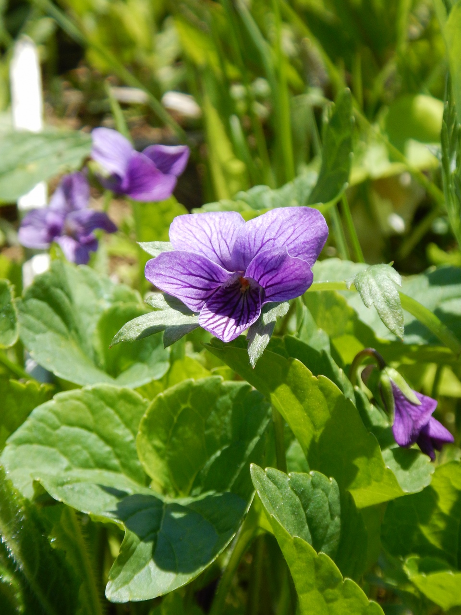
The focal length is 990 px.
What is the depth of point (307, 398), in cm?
13.1
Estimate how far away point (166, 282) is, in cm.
12.6
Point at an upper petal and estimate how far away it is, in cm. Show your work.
Pixel: (281, 234)
Edge pixels: (234, 245), (326, 226)
Size in the image = sqrt((326 - 234)**2 + (245 - 226)**2) = 94 px
Actual size ~ 1.2 cm
Depth = focal length * actual size / size in the image = 990 * 1.2 / 94 = 12.6 cm
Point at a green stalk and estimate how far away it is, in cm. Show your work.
Pixel: (351, 229)
Edge pixels: (343, 193), (361, 262)
Size in the image = sqrt((361 - 343)**2 + (262 - 193)**2) = 71 px
Actual size ~ 1.3 cm
Depth = focal length * actual size / size in the image = 990 * 1.3 / 71 = 18.1 cm
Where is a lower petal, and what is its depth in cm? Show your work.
Pixel: (186, 276)
Edge pixels: (146, 266), (221, 285)
Size in the image = sqrt((221 - 146)**2 + (285 - 266)**2) = 77 px
Actual size ~ 1.0 cm
Depth = focal length * actual size / size in the image = 990 * 1.0 / 77 = 12.9 cm
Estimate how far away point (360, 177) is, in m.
0.233
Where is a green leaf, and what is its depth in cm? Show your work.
Pixel: (318, 423)
Edge pixels: (214, 339), (397, 496)
Size in the image = sqrt((397 - 214)**2 + (496 - 339)**2) = 241 px
Actual size ~ 3.2 cm
Depth = focal length * actual size / size in the image = 990 * 3.2 / 241 = 13.1 cm
